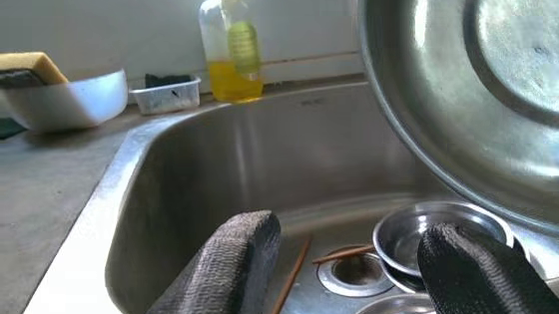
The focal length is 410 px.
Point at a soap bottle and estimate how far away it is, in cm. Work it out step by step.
Location: (230, 36)
Opposite edges: (203, 40), (254, 30)
Size in pixels = sqrt((254 - 203)**2 + (40 - 30)**2) = 52 px
Physical size ~ 6.8 cm
Depth = focal length * physical size / size in pixels = 410 * 6.8 / 52 = 53.6 cm
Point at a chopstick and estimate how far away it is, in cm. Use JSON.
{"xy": [289, 283], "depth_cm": 51.2}
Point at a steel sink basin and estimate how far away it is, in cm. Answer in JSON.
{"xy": [313, 156], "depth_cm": 60.3}
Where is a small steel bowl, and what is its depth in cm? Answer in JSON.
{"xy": [397, 233], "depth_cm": 54.3}
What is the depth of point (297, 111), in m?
0.577
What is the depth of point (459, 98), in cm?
17.9
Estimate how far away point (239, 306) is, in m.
0.064
